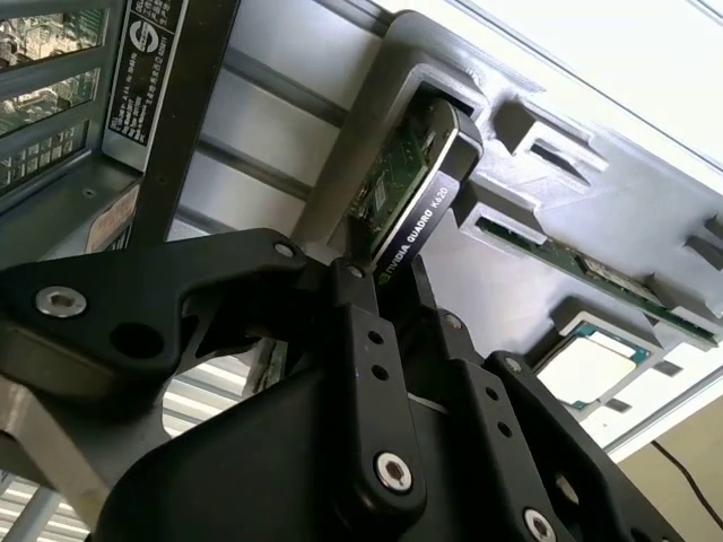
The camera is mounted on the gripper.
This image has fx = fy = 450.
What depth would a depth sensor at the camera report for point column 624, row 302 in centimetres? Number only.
20.7
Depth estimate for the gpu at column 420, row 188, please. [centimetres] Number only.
12.7
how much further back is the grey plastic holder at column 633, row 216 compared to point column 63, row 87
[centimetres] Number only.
6.3
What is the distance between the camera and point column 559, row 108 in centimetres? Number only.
18.1
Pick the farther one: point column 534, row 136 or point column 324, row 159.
point column 324, row 159
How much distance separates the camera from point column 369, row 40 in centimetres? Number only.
17.3
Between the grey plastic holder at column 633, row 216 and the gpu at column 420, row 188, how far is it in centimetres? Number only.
13.2
